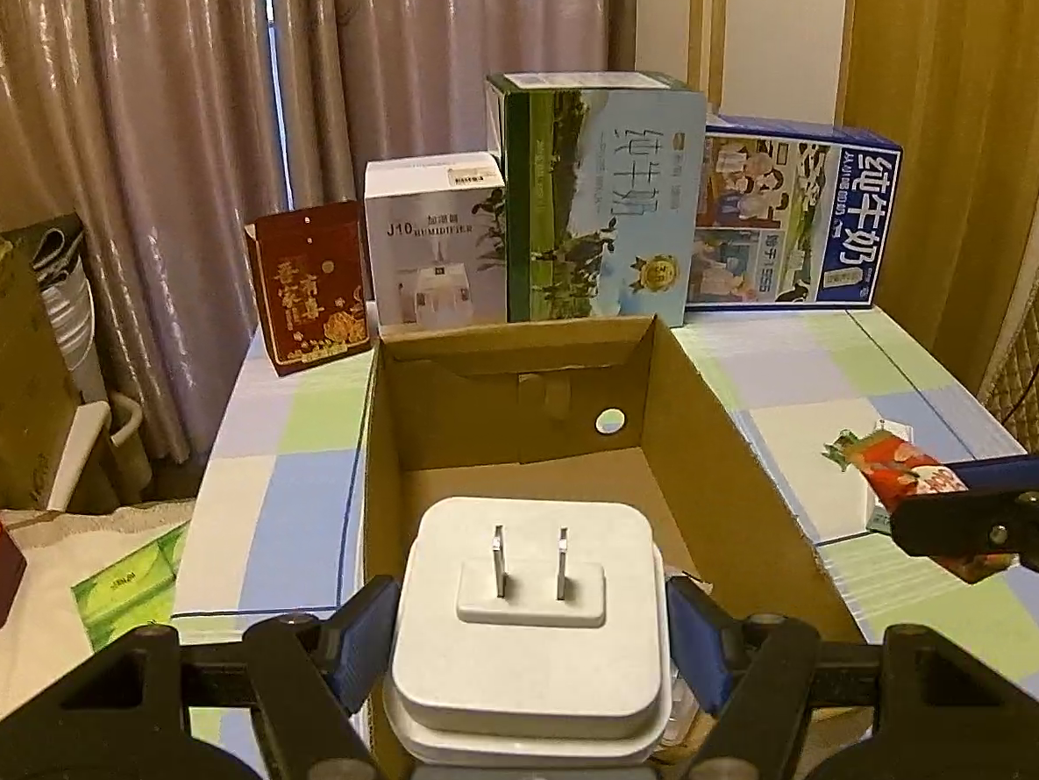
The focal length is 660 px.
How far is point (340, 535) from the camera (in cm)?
47.5
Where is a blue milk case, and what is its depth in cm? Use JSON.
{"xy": [797, 214], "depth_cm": 69.4}
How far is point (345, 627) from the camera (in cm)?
10.8
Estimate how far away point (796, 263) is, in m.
0.734
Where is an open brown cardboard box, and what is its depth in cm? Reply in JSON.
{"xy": [729, 438], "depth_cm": 38.1}
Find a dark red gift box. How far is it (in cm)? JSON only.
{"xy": [306, 284], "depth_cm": 60.5}
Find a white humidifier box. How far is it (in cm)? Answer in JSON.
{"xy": [436, 240], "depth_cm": 60.5}
